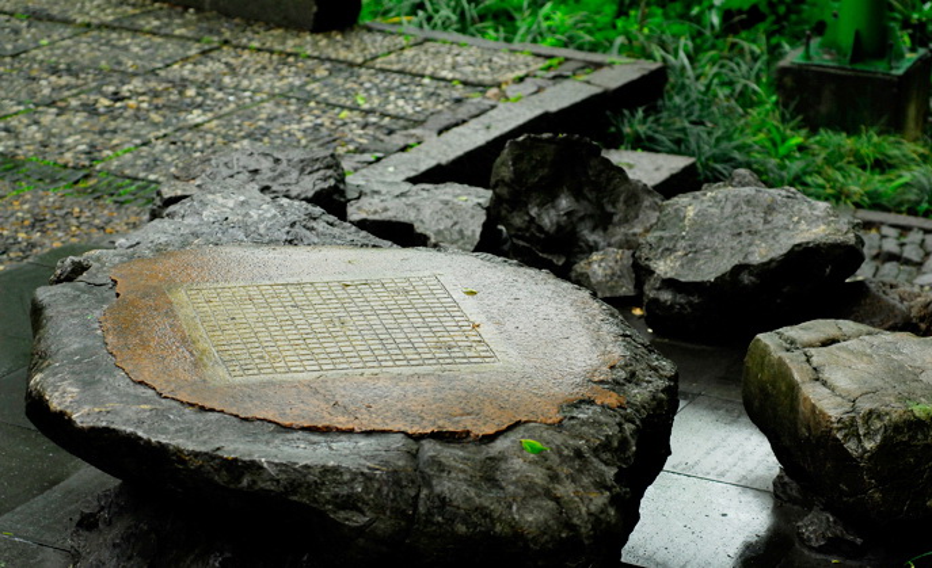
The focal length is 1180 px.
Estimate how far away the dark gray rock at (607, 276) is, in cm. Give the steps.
Opposite edges: (569, 273), (635, 273)
Real size ≈ 28.1 cm
Apparent size = 635 - 569 = 66 px
Depth = focal length × real size / apparent size = 1180 × 28.1 / 66 = 502.4 cm
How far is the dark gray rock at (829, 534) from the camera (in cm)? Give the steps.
Opposite edges: (803, 516), (853, 555)
Real size ≈ 17.8 cm
Apparent size = √((853 - 803)² + (555 - 516)²) = 63 px
Depth = focal length × real size / apparent size = 1180 × 17.8 / 63 = 333.4 cm
